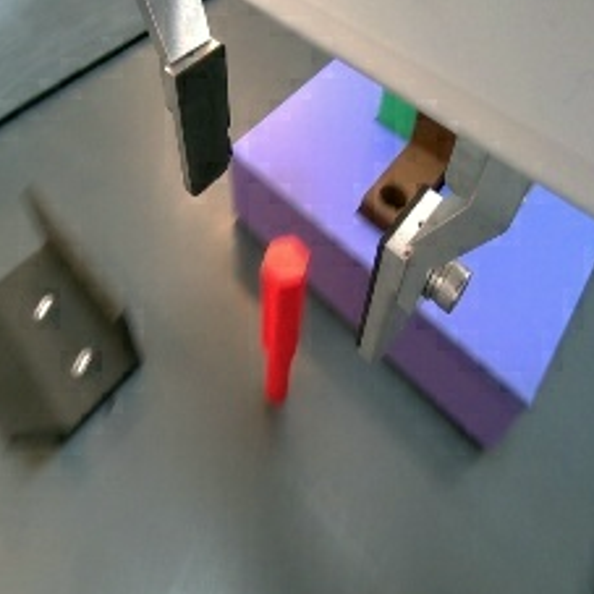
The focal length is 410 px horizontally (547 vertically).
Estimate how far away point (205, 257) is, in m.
0.325
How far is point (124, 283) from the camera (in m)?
0.314
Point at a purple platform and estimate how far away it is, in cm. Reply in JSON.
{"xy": [304, 171], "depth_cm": 29.0}
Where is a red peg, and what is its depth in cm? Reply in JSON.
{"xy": [286, 257], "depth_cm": 19.4}
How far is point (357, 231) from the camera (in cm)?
26.5
